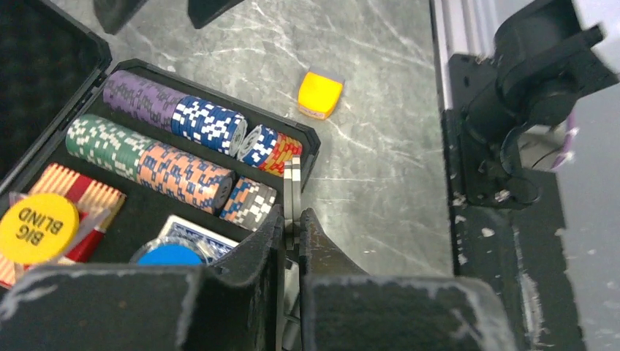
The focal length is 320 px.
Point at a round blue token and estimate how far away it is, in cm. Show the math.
Location: (171, 255)
Endpoints: (144, 254), (197, 254)
Span in pixels = 197 - 144 = 53 px
Real span ≈ 3.6 cm
Distance from the camera = focal length · real span / span in pixels = 320 · 3.6 / 53 = 21.7 cm
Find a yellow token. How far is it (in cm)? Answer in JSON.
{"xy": [39, 223], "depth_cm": 21.8}
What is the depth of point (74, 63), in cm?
28.8
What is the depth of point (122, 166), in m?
0.250
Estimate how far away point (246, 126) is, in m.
0.280
